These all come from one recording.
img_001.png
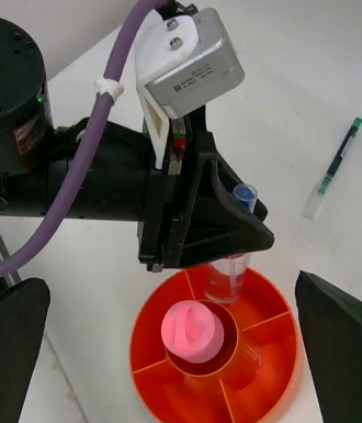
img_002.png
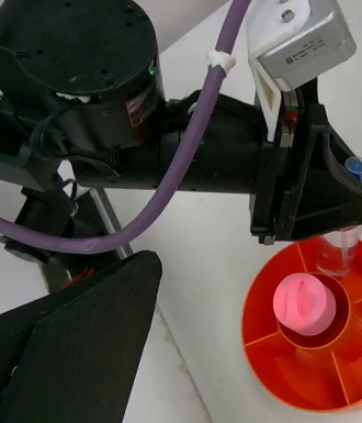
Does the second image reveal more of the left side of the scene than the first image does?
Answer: yes
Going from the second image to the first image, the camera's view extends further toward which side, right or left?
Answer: right
